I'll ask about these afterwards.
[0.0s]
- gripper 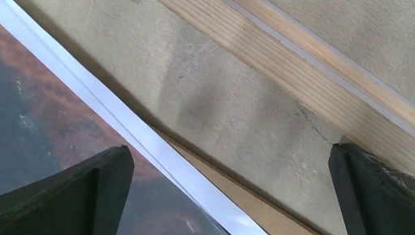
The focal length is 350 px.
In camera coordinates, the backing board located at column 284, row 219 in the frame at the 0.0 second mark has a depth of 16.9 centimeters.
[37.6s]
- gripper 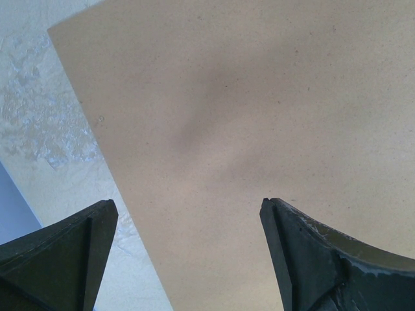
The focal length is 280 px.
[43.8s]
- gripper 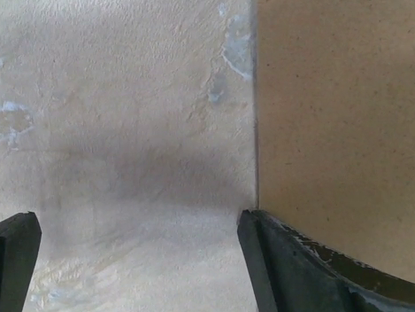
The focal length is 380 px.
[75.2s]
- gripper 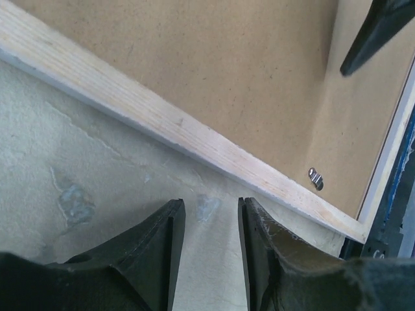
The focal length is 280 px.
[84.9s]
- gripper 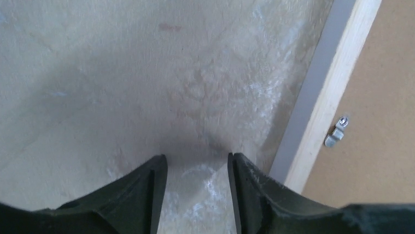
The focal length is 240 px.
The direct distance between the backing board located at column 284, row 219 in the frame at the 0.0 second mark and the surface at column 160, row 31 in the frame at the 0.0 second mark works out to 10.5 centimeters.
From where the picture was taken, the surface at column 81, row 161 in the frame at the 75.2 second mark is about 12.3 centimeters away.
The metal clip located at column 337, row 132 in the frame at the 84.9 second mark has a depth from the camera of 16.2 centimeters.
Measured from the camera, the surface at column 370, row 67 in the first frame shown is 12.8 centimeters away.
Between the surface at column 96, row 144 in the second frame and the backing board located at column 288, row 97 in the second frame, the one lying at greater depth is the surface at column 96, row 144 in the second frame.
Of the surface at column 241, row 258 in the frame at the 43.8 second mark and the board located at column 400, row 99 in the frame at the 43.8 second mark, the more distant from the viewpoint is the surface at column 241, row 258 in the frame at the 43.8 second mark.
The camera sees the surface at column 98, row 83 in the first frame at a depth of 17.9 centimeters.
